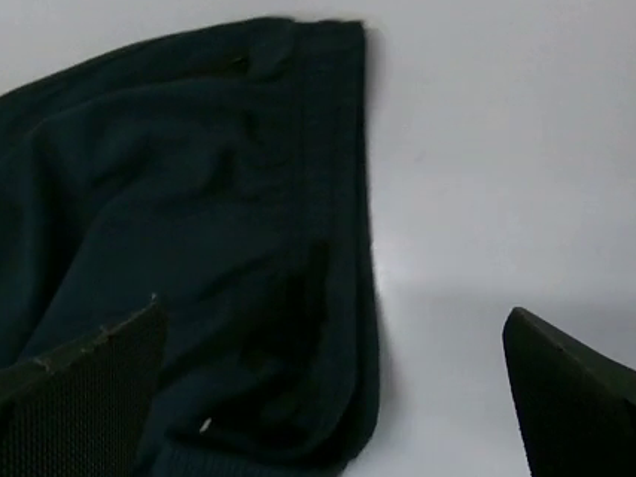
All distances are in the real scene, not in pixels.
Going straight from the spot at x=466, y=307 to the spot at x=596, y=464 covers 23.9 cm.
In camera coordinates, the spot at x=466, y=307 has a depth of 32.4 cm.
Behind the spot at x=596, y=464, at a greater camera distance, sits the spot at x=177, y=310, by 25.6 cm.
